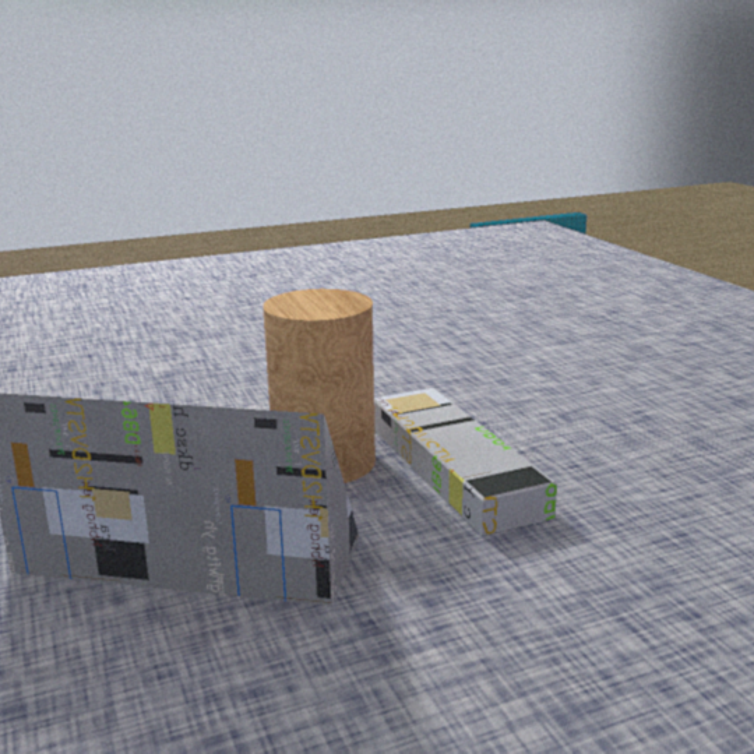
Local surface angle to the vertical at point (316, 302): 90 deg
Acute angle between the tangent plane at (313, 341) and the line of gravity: 0 deg
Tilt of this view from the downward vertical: 69 deg
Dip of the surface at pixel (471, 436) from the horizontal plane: 0 deg
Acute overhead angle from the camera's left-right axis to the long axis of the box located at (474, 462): 67 deg
